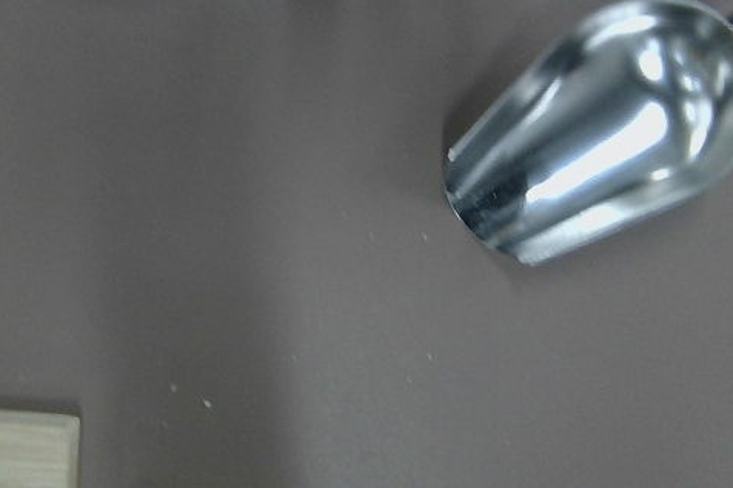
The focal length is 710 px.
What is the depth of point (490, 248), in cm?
36.8
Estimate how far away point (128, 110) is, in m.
0.369
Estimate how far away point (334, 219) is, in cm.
36.9
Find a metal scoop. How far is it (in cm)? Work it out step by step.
Pixel: (633, 114)
Edge pixels: (601, 9), (687, 197)
Span in pixels = sqrt((687 - 601)**2 + (197 - 9)**2) = 207 px
Real span ~ 9.7 cm
Distance from the camera = focal length * real span / span in pixels = 710 * 9.7 / 207 = 33.3 cm
